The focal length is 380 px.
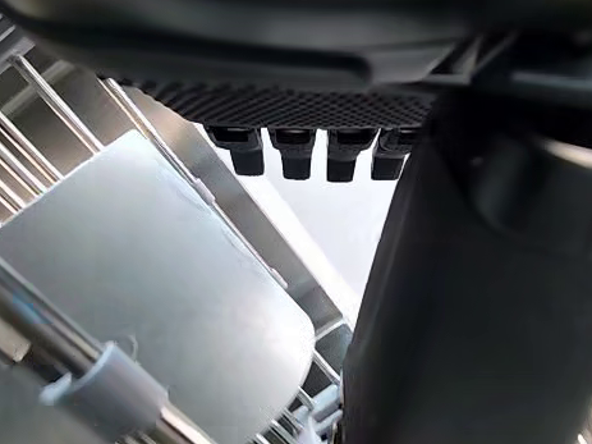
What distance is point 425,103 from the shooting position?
0.063 meters

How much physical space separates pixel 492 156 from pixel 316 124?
0.149 ft

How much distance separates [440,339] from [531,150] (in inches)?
1.07

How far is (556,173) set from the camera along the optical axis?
0.041m

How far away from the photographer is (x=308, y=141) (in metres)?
0.135

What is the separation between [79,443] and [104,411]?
0.011 meters

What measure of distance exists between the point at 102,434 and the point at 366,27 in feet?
0.256

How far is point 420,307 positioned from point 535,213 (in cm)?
1.9

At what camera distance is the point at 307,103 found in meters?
0.072

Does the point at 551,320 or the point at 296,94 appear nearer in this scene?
the point at 551,320

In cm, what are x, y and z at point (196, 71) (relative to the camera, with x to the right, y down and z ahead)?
(-1.4, -2.1, 5.5)

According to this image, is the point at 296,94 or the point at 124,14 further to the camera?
the point at 296,94

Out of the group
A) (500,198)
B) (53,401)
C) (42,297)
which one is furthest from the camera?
(42,297)

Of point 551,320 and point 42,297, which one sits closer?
point 551,320

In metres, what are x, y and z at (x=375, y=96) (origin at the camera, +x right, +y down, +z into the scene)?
(0.014, -0.021, 0.065)

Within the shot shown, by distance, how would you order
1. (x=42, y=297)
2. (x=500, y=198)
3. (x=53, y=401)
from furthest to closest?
(x=42, y=297), (x=53, y=401), (x=500, y=198)

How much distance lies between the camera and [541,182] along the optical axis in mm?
42

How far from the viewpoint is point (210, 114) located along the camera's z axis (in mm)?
79

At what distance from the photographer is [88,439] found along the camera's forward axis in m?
0.059

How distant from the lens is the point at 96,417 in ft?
0.230

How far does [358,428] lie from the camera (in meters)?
0.065

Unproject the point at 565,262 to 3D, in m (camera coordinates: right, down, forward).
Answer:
(0.033, 0.005, 0.044)

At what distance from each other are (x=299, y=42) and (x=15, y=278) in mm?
90
